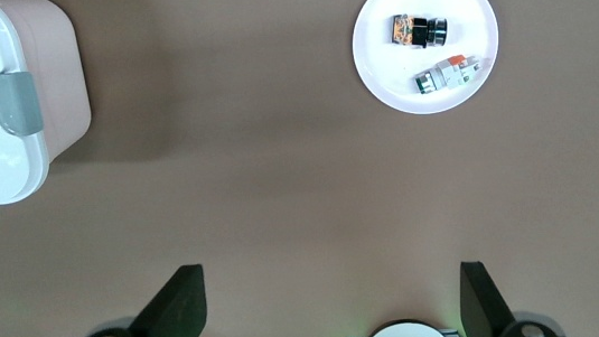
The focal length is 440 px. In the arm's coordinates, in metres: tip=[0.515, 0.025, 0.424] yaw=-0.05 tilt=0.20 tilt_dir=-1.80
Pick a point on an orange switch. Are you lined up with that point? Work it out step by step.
Orange switch: pixel (417, 31)
Spot straight below the gripper: (360, 59)
Offset right in the picture ~ 0.069 m
Offset up in the picture ~ 0.037 m
Picture right, in the arm's axes = (cos(yaw), sin(yaw)) = (cos(-0.05), sin(-0.05)) = (0.999, -0.050)
Picture up, in the arm's axes = (-sin(yaw), cos(yaw)) = (0.050, 0.999)
Move = offset right * picture right + offset up * picture up = 0.069 * (0.999, -0.050) + 0.037 * (0.050, 0.999) = (0.071, 0.034) m
Goal = tip + move = (0.515, 0.025) + (0.071, 0.034) = (0.586, 0.059) m
Length of the move = sqrt(0.071**2 + 0.034**2) = 0.079 m
Lined up (within 0.02 m)? 0.079 >= 0.02, so no
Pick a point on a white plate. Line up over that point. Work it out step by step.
White plate: pixel (374, 62)
Spot straight below the gripper: (360, 59)
Offset right in the picture ~ 0.018 m
Offset up in the picture ~ -0.005 m
Picture right, in the arm's axes = (cos(yaw), sin(yaw)) = (cos(-0.05), sin(-0.05)) = (0.999, -0.050)
Picture up, in the arm's axes = (-sin(yaw), cos(yaw)) = (0.050, 0.999)
Move = offset right * picture right + offset up * picture up = 0.018 * (0.999, -0.050) + (-0.005) * (0.050, 0.999) = (0.018, -0.006) m
Goal = tip + move = (0.515, 0.025) + (0.018, -0.006) = (0.533, 0.019) m
Length of the move = sqrt(0.018**2 + (-0.006)**2) = 0.019 m
Lined up to begin with (within 0.02 m)? 0.019 < 0.02, so yes
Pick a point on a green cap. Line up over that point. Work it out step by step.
Green cap: pixel (448, 75)
Spot straight below the gripper: (360, 59)
Offset right in the picture ~ 0.111 m
Offset up in the picture ~ -0.019 m
Picture right, in the arm's axes = (cos(yaw), sin(yaw)) = (cos(-0.05), sin(-0.05)) = (0.999, -0.050)
Picture up, in the arm's axes = (-sin(yaw), cos(yaw)) = (0.050, 0.999)
Move = offset right * picture right + offset up * picture up = 0.111 * (0.999, -0.050) + (-0.019) * (0.050, 0.999) = (0.110, -0.025) m
Goal = tip + move = (0.515, 0.025) + (0.110, -0.025) = (0.625, 0.000) m
Length of the move = sqrt(0.110**2 + (-0.025)**2) = 0.113 m
Lined up to begin with (within 0.02 m)? 0.113 >= 0.02, so no
